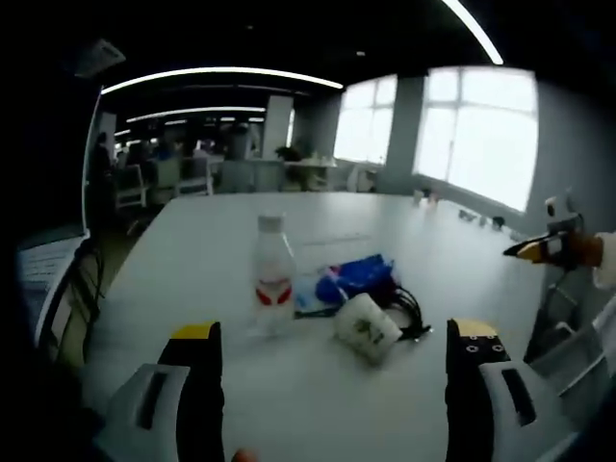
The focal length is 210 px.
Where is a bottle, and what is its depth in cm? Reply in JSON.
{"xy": [274, 262], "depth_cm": 22.4}
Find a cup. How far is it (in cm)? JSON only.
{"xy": [362, 324], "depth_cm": 24.4}
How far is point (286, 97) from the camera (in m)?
4.800
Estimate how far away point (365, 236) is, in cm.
66.0
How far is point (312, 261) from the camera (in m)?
0.481
